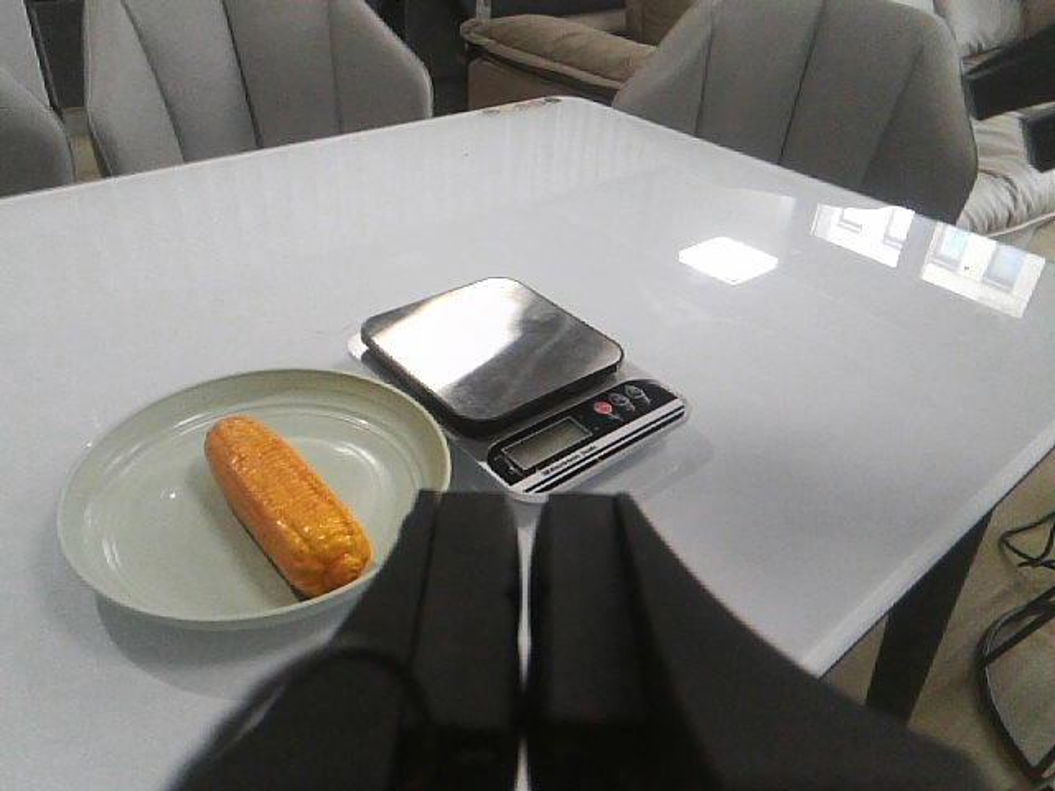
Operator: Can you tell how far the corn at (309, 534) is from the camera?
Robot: 37.7 cm.
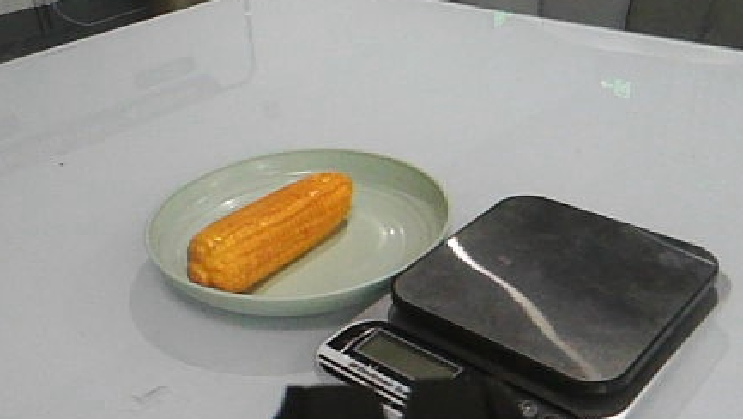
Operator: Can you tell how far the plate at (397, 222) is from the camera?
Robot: 57.3 cm.
